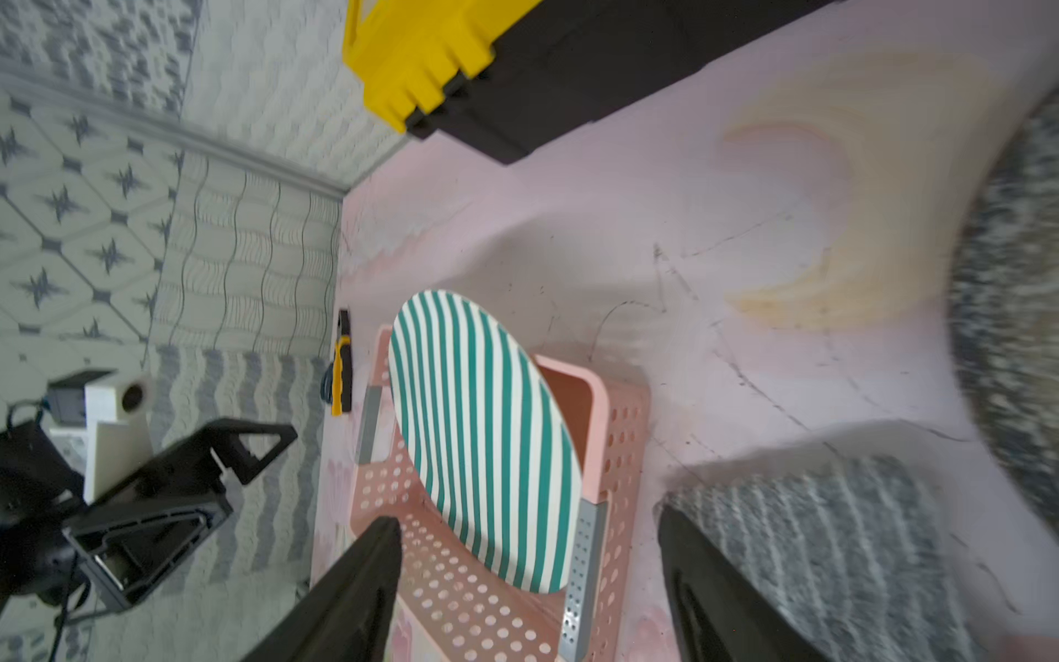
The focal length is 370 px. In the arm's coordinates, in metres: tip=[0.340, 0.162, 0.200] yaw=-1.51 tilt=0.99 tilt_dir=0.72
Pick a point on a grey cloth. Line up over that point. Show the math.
Grey cloth: pixel (829, 536)
Spot straight below the gripper: (733, 474)
Error right in the image: about 0.046 m
Error up in the image: about -0.019 m
Image right, in the arm's axes = (cos(yaw), sin(yaw)) = (cos(-1.51), sin(-1.51)) = (0.061, -0.998)
Image up, in the arm's axes = (-sin(yaw), cos(yaw)) = (0.998, 0.061)
Move = error right * image right + error up * image up = 0.046 * (0.061, -0.998) + (-0.019) * (0.998, 0.061) = (-0.016, -0.047) m
New position = tip + move = (0.340, 0.162) + (-0.016, -0.047) = (0.324, 0.115) m
Distance to move = sqrt((-0.016)^2 + (-0.047)^2) = 0.050 m
Lined up before moving (within 0.02 m)? 0.050 >= 0.02, so no
